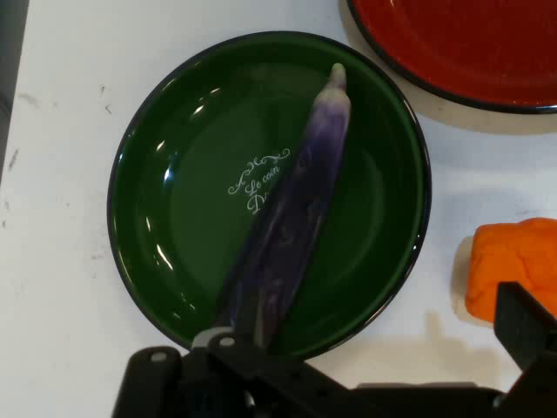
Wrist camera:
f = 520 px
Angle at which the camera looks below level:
69 deg
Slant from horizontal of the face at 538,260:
10 deg
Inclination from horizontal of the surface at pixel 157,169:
30 deg
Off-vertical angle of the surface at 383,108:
43 deg
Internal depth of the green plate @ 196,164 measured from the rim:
29 millimeters
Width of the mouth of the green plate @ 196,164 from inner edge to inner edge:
213 millimeters
